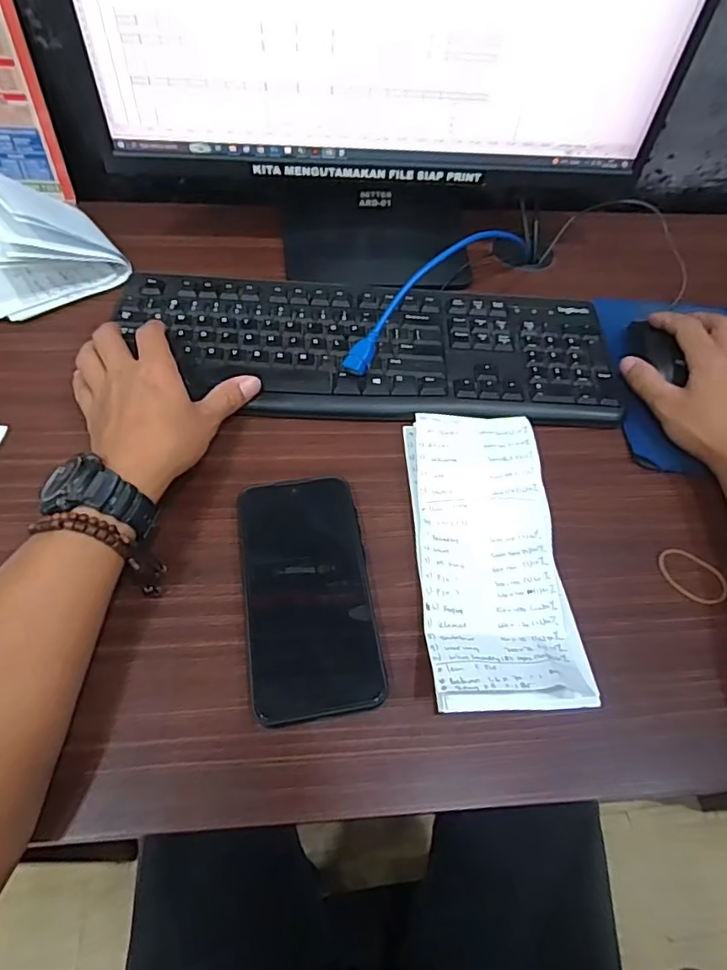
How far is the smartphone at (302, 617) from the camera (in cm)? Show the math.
Opposite edges: (283, 483), (324, 717)
True size across the view ≈ 15.4 cm
Apparent size = √((324 − 283)² + (717 − 483)²) = 238 px
Focal length ≈ 550 px
Depth = focal length × true size / apparent size = 550 × 15.4 / 238 = 35.6 cm
